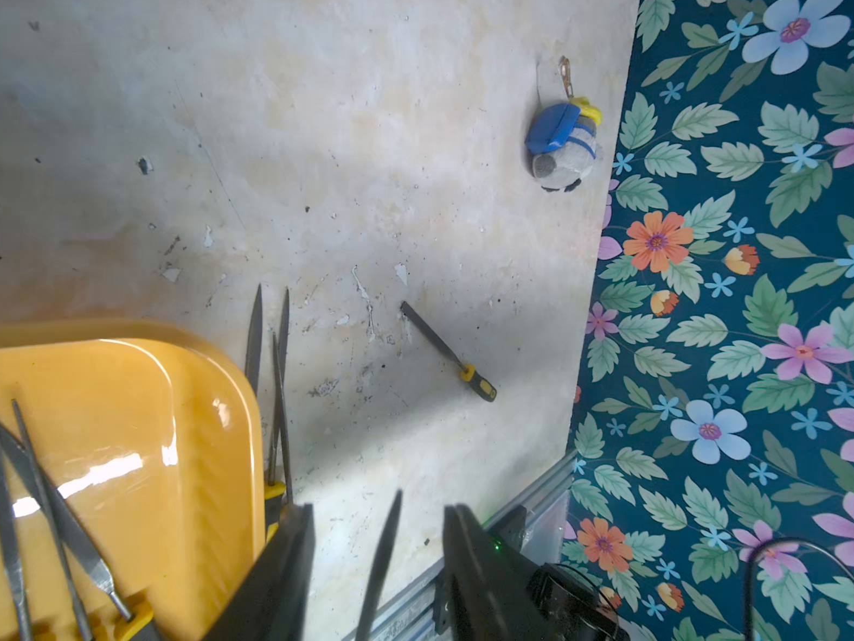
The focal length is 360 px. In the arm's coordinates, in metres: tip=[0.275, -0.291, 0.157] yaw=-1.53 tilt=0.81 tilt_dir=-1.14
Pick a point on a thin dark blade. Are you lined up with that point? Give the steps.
Thin dark blade: pixel (383, 548)
Spot straight below the gripper: (389, 522)
Error right in the picture: about 0.137 m
Error up in the picture: about -0.189 m
Picture right, in the arm's axes = (cos(yaw), sin(yaw)) = (cos(-1.53), sin(-1.53)) = (0.041, -0.999)
Picture up, in the arm's axes = (-sin(yaw), cos(yaw)) = (0.999, 0.041)
Move = error right * picture right + error up * picture up = 0.137 * (0.041, -0.999) + (-0.189) * (0.999, 0.041) = (-0.183, -0.145) m
New position = tip + move = (0.275, -0.291) + (-0.183, -0.145) = (0.092, -0.436) m
Length of the move = sqrt((-0.183)^2 + (-0.145)^2) = 0.233 m
Lined up (within 0.02 m)? 0.233 >= 0.02, so no
